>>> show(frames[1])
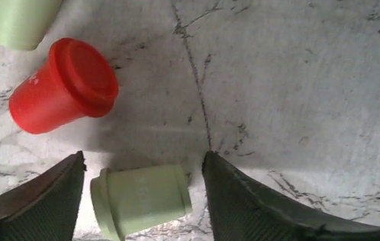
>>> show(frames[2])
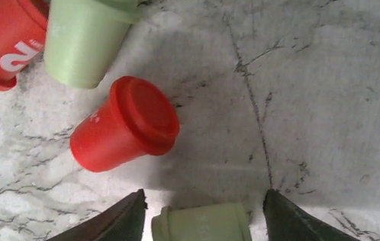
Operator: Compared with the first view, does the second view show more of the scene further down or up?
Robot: up
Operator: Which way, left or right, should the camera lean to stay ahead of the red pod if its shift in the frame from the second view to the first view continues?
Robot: left
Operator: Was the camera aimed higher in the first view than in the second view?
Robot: no
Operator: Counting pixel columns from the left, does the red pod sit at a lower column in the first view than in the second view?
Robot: yes
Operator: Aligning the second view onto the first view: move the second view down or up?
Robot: up
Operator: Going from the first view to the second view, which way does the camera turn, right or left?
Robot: left
